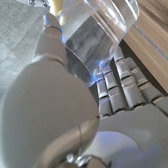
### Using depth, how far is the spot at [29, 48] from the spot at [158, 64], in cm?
105.8cm

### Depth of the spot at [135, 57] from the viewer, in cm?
52.2cm

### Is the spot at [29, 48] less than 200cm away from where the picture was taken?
Yep

